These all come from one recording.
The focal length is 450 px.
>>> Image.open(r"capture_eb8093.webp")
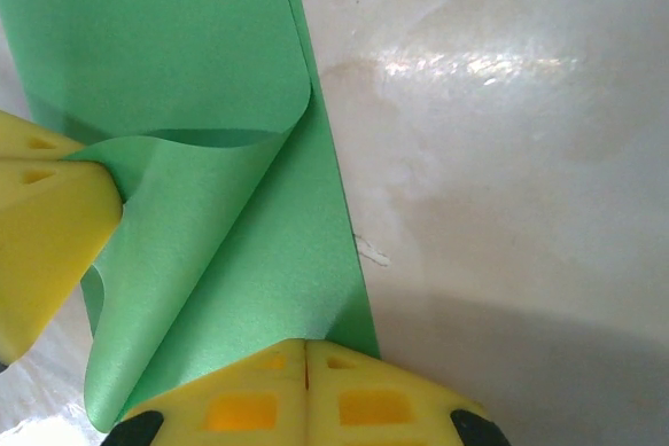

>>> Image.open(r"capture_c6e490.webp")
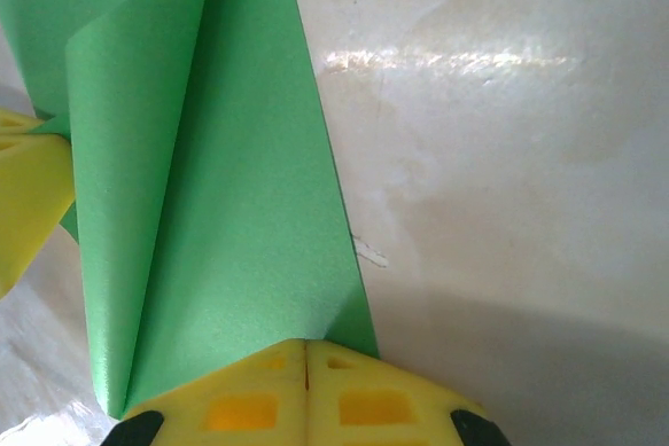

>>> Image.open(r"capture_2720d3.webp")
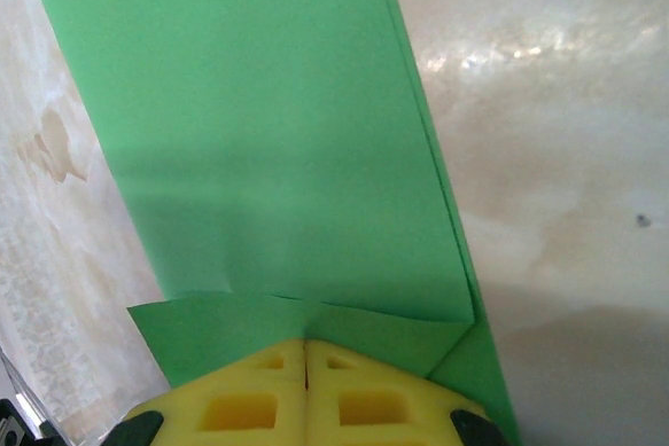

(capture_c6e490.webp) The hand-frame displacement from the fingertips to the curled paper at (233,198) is 1.4 cm to the left, 3.2 cm up and 1.3 cm forward.
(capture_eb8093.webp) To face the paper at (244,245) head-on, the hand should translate 1.2 cm to the left and 2.2 cm up.
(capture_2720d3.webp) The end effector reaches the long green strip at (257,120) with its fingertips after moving 0.8 cm to the left, 4.9 cm up and 0.9 cm forward.
